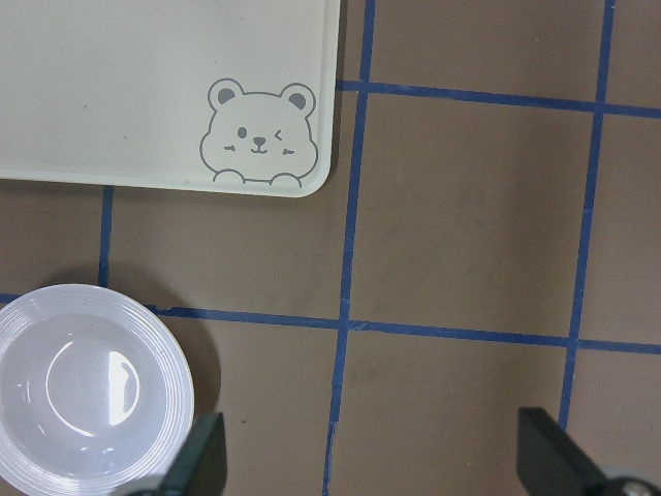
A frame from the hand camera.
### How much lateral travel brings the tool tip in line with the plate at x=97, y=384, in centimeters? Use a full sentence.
The side-to-side move that centers the gripper on the plate at x=97, y=384 is 25.1cm left.

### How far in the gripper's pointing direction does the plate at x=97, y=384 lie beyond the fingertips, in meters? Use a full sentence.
Along where the gripper points, the separation between its tips and the plate at x=97, y=384 is 0.314m.

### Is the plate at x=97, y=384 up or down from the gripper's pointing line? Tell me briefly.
Go down.

